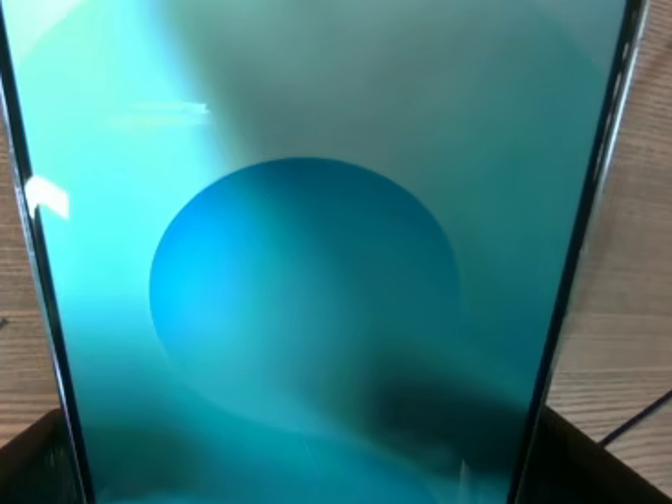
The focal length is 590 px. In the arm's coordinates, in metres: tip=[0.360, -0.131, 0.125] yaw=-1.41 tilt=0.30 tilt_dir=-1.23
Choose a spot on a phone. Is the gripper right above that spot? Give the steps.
Phone: at (313, 86)
Going straight down, the gripper lands at: (295, 440)
Offset right in the image ~ 0.000 m
Offset up in the image ~ 0.057 m
Image right, in the arm's axes = (cos(yaw), sin(yaw)) = (cos(-1.41), sin(-1.41)) = (0.160, -0.987)
Image up, in the arm's axes = (-sin(yaw), cos(yaw)) = (0.987, 0.160)
Move = offset right * image right + offset up * image up = 0.000 * (0.160, -0.987) + 0.057 * (0.987, 0.160) = (0.056, 0.009) m
Goal = tip + move = (0.360, -0.131) + (0.056, 0.009) = (0.416, -0.122) m
Distance to move = sqrt(0.056**2 + 0.009**2) = 0.057 m
Lined up (within 0.02 m)? 0.057 >= 0.02, so no
